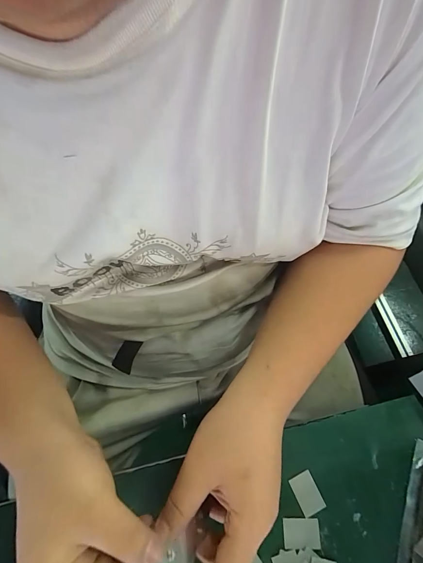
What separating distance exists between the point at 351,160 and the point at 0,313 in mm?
351

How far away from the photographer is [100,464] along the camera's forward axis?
0.219m

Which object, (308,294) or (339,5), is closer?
(339,5)

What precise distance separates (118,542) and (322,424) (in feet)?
0.692

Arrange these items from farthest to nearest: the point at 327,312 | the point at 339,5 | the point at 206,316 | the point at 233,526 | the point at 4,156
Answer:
the point at 206,316 → the point at 327,312 → the point at 233,526 → the point at 4,156 → the point at 339,5

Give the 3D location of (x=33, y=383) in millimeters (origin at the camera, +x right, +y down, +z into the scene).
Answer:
(-161, 92, 262)

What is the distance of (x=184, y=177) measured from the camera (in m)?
0.181

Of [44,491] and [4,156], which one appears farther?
[44,491]

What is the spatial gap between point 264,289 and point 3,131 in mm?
263

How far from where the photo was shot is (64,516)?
19.0 centimetres

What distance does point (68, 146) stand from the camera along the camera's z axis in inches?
6.28

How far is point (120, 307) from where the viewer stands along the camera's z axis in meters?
0.284

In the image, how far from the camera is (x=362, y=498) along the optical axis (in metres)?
0.270

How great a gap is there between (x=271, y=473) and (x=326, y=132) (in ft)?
0.785

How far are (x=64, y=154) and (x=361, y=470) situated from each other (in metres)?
0.360

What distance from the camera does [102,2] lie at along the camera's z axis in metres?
0.121

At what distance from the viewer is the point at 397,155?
209mm

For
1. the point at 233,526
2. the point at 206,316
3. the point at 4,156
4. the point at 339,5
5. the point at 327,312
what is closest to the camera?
the point at 339,5

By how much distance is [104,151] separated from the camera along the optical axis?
163 millimetres

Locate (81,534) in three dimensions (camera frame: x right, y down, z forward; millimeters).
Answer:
(-83, 162, 186)

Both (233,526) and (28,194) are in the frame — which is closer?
(28,194)

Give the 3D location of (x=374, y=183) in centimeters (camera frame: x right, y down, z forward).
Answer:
(12.8, -7.8, 22.9)

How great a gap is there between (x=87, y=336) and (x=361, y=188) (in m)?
0.335
